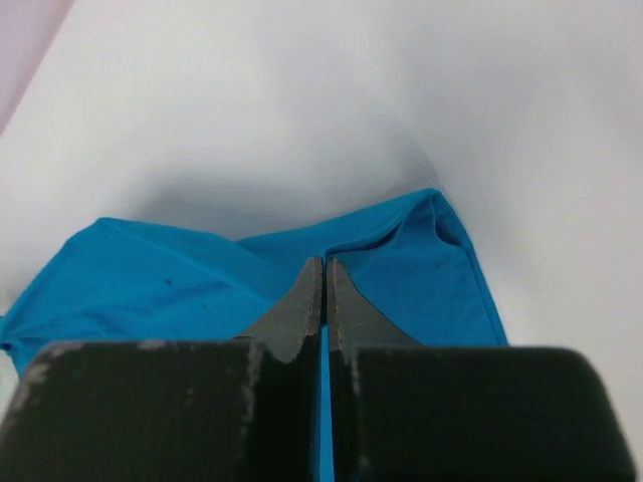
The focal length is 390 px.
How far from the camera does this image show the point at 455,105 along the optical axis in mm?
243

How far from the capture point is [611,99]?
20.3 centimetres

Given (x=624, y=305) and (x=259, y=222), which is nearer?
(x=624, y=305)

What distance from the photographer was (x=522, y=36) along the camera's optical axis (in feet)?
0.728

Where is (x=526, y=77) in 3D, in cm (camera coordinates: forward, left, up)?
(22.2, -11.9, 9.6)

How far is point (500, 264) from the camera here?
9.26 inches

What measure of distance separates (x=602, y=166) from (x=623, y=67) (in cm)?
5.3

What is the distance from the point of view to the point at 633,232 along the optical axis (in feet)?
0.665

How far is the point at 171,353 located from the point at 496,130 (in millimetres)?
243

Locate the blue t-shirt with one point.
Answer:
[172,291]

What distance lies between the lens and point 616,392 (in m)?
0.209

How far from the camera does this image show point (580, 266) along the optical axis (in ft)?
0.706

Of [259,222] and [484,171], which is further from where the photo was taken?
[259,222]

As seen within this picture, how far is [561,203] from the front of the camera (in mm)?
218

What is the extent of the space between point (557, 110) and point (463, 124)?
0.175 feet

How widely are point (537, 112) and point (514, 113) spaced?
0.012 m

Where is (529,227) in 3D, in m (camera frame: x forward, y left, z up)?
(0.227, -0.123, 0.005)
